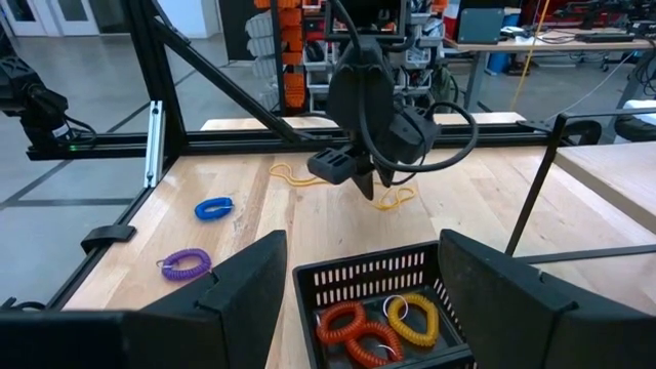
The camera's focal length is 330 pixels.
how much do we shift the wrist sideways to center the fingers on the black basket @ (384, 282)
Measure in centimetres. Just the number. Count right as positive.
4.5
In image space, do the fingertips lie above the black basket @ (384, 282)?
yes
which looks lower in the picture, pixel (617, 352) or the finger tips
pixel (617, 352)
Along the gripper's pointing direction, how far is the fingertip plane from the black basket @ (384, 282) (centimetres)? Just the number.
18.7
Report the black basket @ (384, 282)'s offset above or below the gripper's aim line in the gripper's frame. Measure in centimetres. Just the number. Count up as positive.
-15.5
